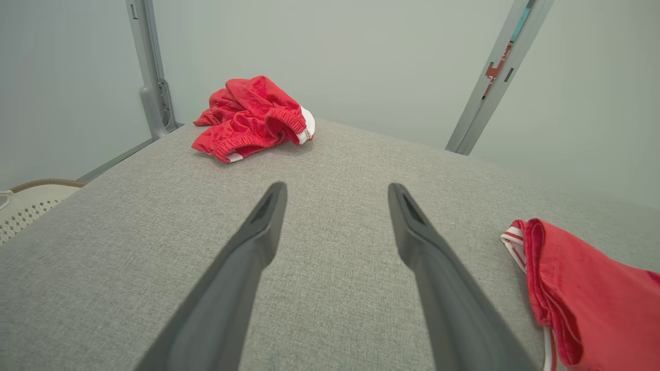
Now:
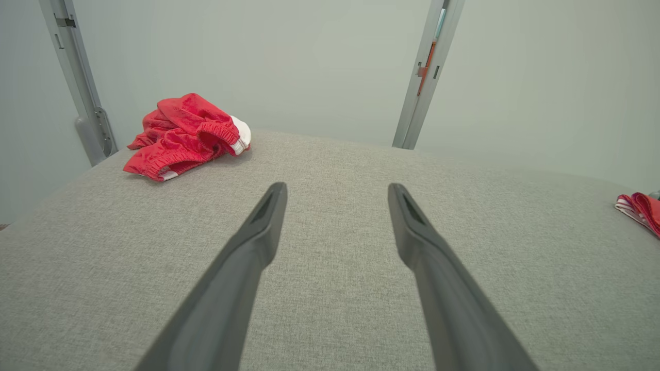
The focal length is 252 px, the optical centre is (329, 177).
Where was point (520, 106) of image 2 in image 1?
[598, 124]
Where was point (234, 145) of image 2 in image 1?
[300, 134]
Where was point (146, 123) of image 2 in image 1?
[213, 102]
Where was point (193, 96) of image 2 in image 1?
[262, 79]
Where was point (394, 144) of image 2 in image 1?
[447, 147]
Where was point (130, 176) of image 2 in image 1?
[196, 153]
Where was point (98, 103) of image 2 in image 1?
[161, 74]
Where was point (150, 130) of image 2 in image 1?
[217, 109]
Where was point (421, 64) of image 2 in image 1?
[492, 64]
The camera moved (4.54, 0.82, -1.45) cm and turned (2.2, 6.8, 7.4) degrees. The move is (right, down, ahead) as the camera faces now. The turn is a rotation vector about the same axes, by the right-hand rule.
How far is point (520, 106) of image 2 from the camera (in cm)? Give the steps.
Same point in image 1: (598, 124)
Lens distortion: too large to triangulate
Depth by eye ~ 72.9 cm
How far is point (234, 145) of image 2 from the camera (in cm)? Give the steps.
Same point in image 1: (300, 134)
Lens distortion: small
With the camera's turn undone = (300, 134) rotated by (-2.2, -6.8, -7.4) degrees = (265, 149)
Shift in x = 265 - 234 = 31 px
Pixels from centre = 265 - 329 = -64 px
Depth = (focal length * move right - pixels from centre * move ahead) / shift = (252 * 4.54 - (-64) * (-1.45)) / 31 = (1144.08 - 92.8) / 31 = 1051.28 / 31 = 33.9 cm
